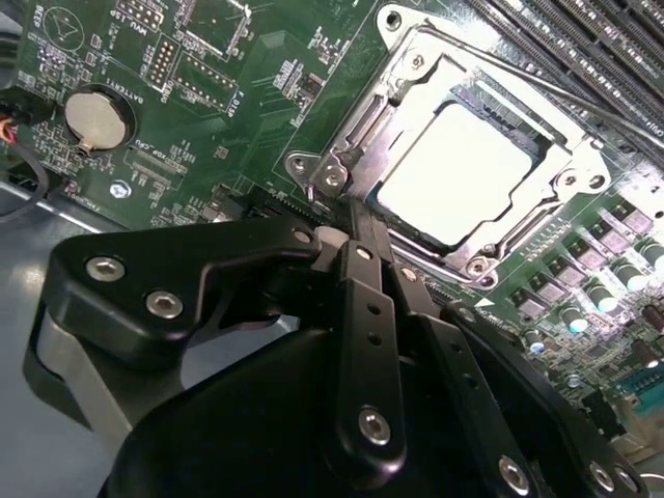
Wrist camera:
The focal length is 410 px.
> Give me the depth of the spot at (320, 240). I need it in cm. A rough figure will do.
~13 centimeters
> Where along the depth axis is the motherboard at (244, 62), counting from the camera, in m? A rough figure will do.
~0.13 meters
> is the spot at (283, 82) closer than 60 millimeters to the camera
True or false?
false
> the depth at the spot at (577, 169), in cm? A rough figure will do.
~14 centimeters
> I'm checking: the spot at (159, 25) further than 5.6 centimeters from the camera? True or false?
true
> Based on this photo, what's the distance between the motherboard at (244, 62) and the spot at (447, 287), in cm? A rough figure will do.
~12 centimeters
